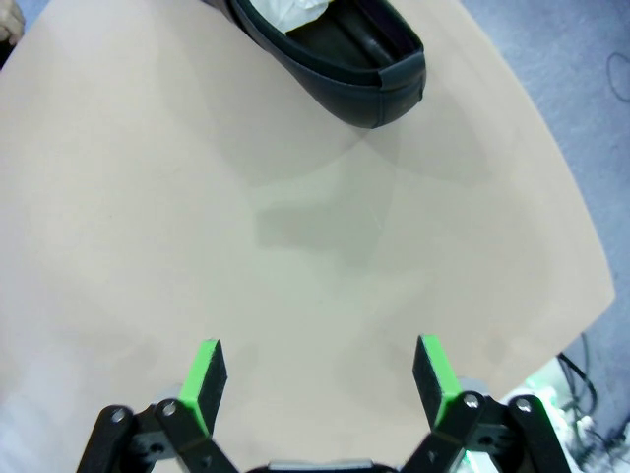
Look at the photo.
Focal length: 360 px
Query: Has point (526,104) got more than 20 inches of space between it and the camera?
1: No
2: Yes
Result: 1
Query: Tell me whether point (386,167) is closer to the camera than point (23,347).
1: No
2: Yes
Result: 2
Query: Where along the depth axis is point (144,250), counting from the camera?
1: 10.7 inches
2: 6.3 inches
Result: 1
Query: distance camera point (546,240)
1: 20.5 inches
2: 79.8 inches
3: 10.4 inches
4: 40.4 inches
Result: 3
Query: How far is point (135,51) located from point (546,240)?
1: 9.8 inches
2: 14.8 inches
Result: 2
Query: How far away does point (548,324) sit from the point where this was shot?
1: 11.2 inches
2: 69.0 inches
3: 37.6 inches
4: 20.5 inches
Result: 1
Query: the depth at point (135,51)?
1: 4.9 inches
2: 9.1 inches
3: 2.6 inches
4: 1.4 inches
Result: 2
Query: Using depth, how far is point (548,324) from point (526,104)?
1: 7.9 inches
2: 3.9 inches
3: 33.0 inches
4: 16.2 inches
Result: 1
